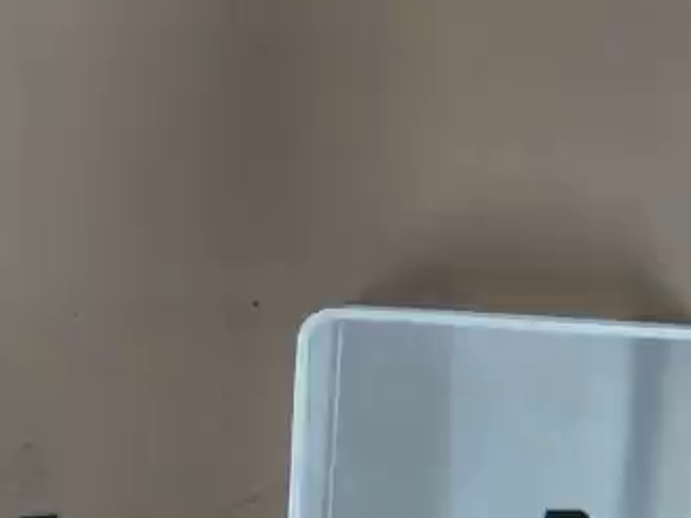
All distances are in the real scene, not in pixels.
Query: Point (x=178, y=354) to point (x=533, y=282), how far? Reply in plain English.
Result: The estimated distance from point (x=533, y=282) to point (x=178, y=354) is 205 mm.
Query: what's the real distance point (x=43, y=267) to point (x=419, y=39)
Reply in plain English.
Result: Taking depth into account, point (x=43, y=267) and point (x=419, y=39) are 249 mm apart.
Query: Calculate the distance from point (x=28, y=149) to point (x=313, y=49). Reply in plain English.
Result: Taking depth into account, point (x=28, y=149) and point (x=313, y=49) are 171 mm apart.
